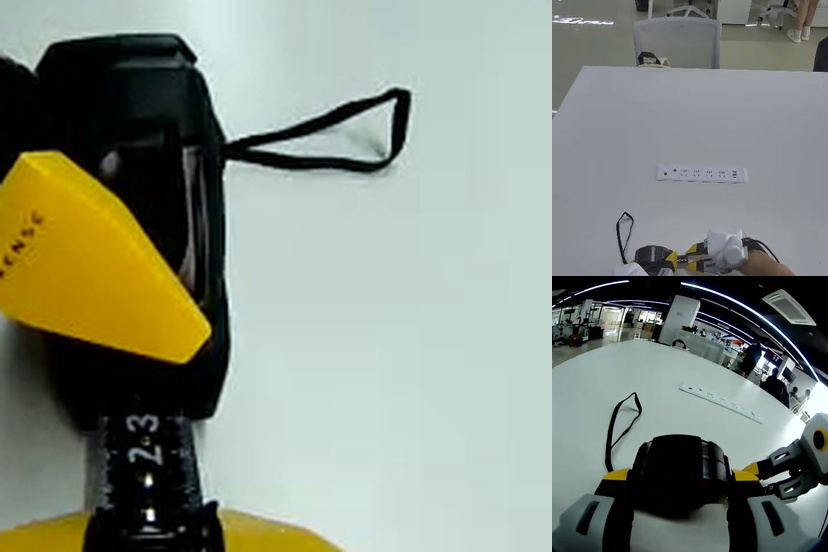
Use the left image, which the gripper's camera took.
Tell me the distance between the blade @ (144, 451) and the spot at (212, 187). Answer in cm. Approximately 6.0 centimeters
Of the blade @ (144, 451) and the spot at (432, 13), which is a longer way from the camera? The spot at (432, 13)
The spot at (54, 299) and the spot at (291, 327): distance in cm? Approximately 10.1 centimeters
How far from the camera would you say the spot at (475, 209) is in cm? Approximately 24.7 centimeters
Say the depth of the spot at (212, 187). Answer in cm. Approximately 13.0 centimeters
